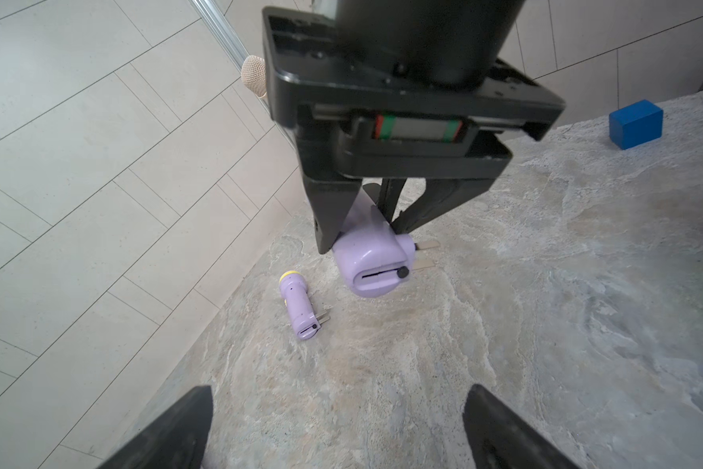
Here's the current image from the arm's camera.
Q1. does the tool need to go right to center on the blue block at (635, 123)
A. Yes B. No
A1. A

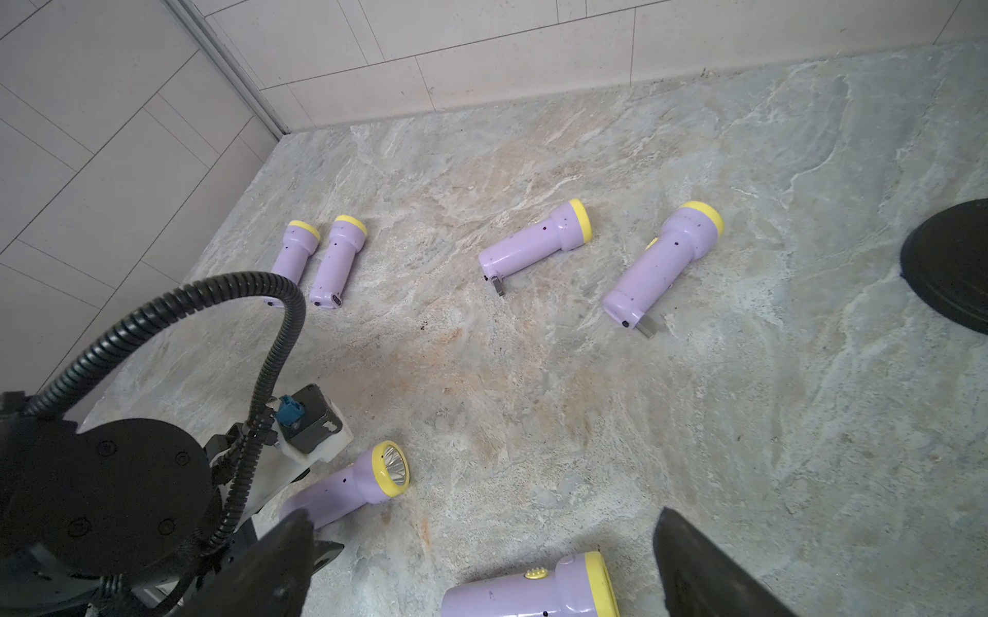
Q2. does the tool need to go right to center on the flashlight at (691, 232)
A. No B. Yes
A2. B

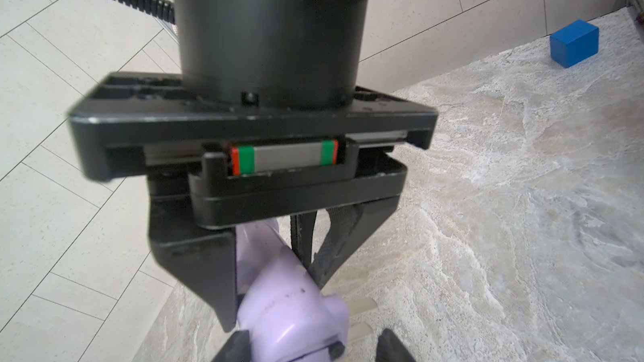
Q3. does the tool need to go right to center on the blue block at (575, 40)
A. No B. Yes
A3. B

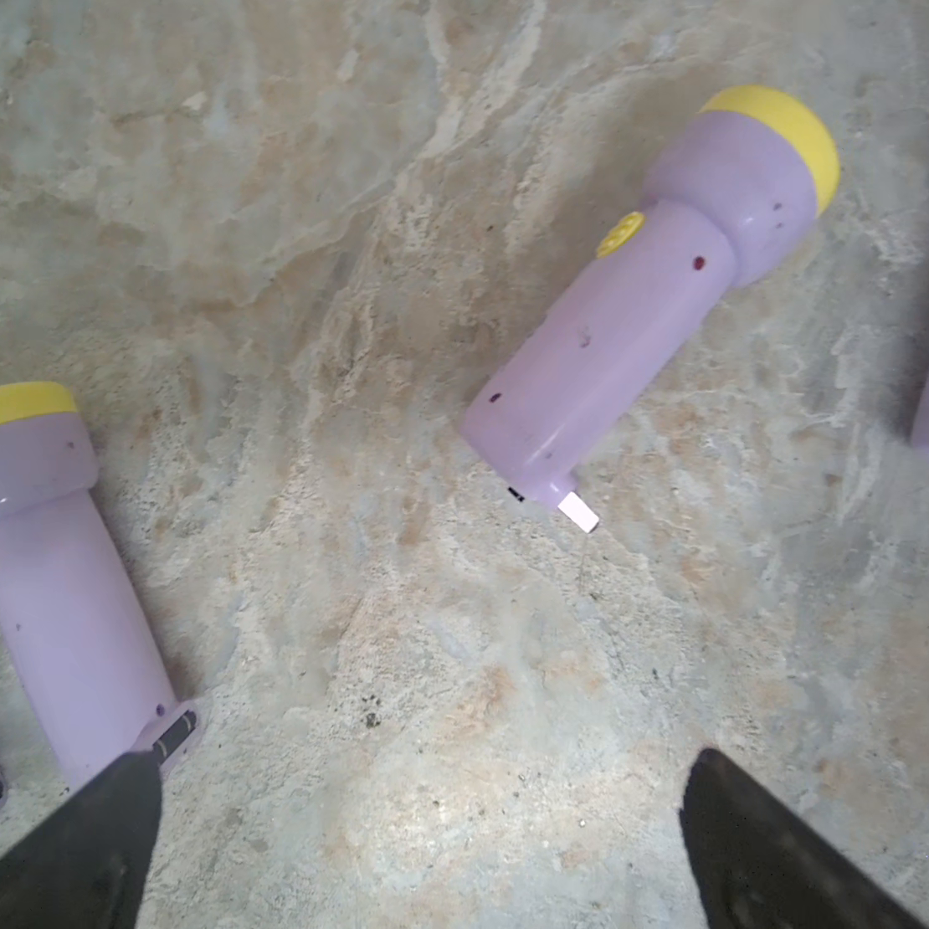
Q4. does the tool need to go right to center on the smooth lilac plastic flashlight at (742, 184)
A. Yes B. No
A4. A

